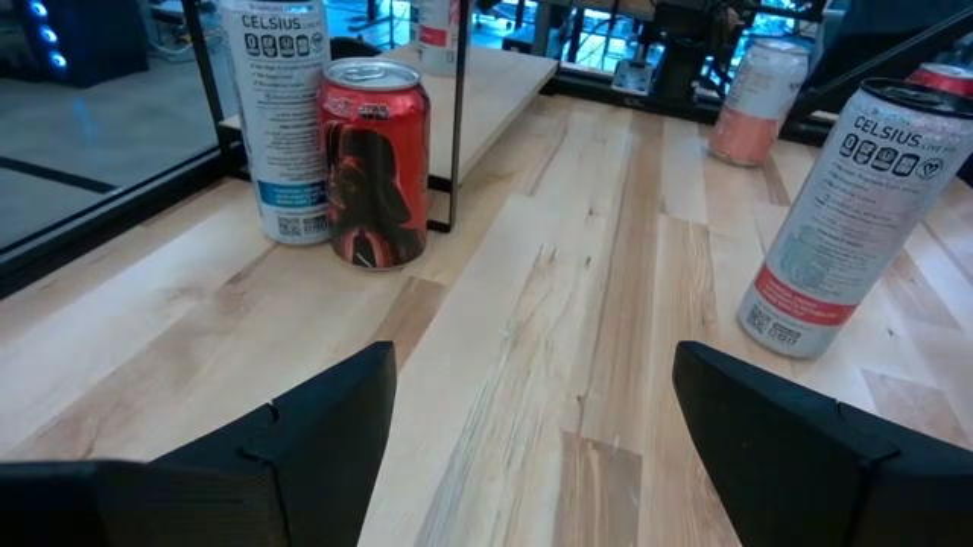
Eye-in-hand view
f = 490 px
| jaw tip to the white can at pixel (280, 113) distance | 24.5cm |
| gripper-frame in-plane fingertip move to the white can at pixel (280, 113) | left 13.2cm, then up 4.9cm |
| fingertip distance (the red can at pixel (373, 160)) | 20.7cm |
